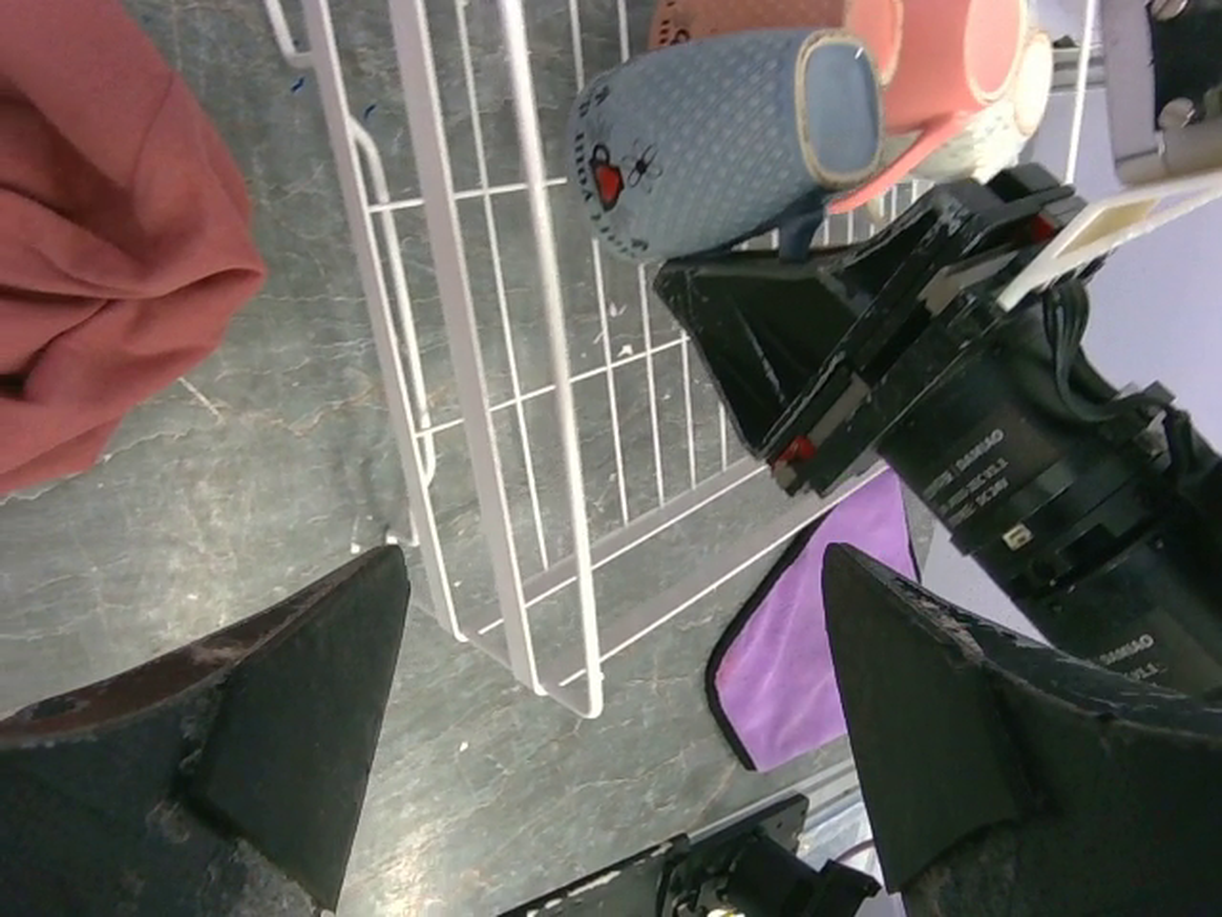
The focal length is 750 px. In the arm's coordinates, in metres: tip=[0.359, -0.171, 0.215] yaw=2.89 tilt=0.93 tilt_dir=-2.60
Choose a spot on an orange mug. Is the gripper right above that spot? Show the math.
Orange mug: pixel (961, 52)
Going straight down, the gripper lands at: (261, 409)
Gap right in the image ≈ 0.241 m
Gap up in the image ≈ 0.137 m
Image right, in the arm's axes = (cos(yaw), sin(yaw)) = (cos(2.89), sin(2.89)) = (-0.969, 0.249)
Image up, in the arm's axes = (-sin(yaw), cos(yaw)) = (-0.249, -0.969)
Move = gap right * image right + gap up * image up = 0.241 * (-0.969, 0.249) + 0.137 * (-0.249, -0.969) = (-0.268, -0.073) m
Target = tip + move = (0.359, -0.171) + (-0.268, -0.073) = (0.091, -0.244) m
Length of the move = sqrt((-0.268)^2 + (-0.073)^2) = 0.278 m
Lined up (within 0.02 m)? 0.278 >= 0.02, so no
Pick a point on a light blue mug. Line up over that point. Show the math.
Light blue mug: pixel (718, 142)
Going straight down, the gripper lands at: (261, 409)
Gap right in the image ≈ 0.084 m
Gap up in the image ≈ 0.088 m
Image right, in the arm's axes = (cos(yaw), sin(yaw)) = (cos(2.89), sin(2.89)) = (-0.969, 0.249)
Image up, in the arm's axes = (-sin(yaw), cos(yaw)) = (-0.249, -0.969)
Move = gap right * image right + gap up * image up = 0.084 * (-0.969, 0.249) + 0.088 * (-0.249, -0.969) = (-0.103, -0.064) m
Target = tip + move = (0.359, -0.171) + (-0.103, -0.064) = (0.256, -0.235) m
Length of the move = sqrt((-0.103)^2 + (-0.064)^2) = 0.121 m
Lined up already (within 0.02 m)? 0.121 >= 0.02, so no
